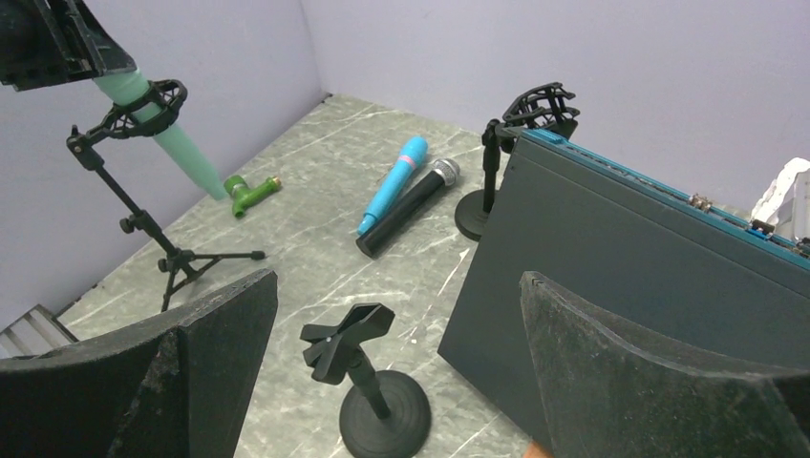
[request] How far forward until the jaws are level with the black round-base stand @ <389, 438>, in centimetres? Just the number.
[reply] 3.8
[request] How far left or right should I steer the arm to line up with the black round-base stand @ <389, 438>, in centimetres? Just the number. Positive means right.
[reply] -2.1
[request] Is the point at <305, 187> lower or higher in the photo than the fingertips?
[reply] higher
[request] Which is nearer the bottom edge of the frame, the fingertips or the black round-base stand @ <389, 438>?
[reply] the black round-base stand @ <389, 438>
